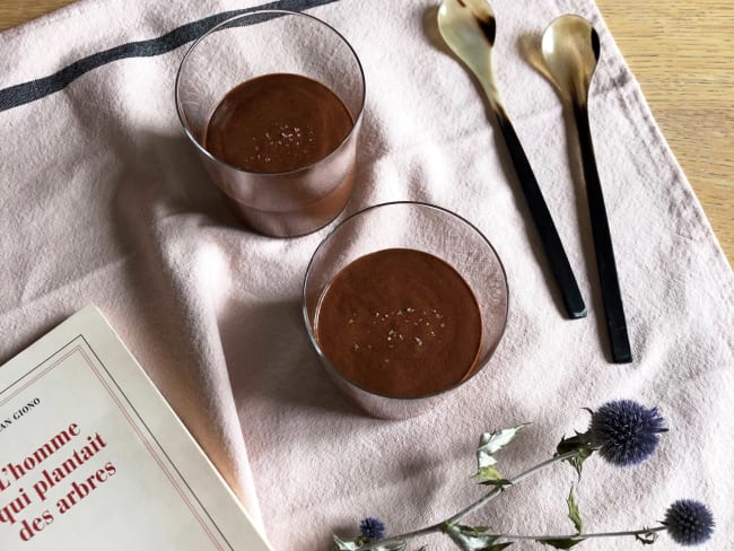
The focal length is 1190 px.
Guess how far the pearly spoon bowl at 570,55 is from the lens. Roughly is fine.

Approximately 557 millimeters.

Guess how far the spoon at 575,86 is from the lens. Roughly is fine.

Approximately 554 millimeters.

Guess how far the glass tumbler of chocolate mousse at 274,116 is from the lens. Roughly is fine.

Approximately 522 millimeters.

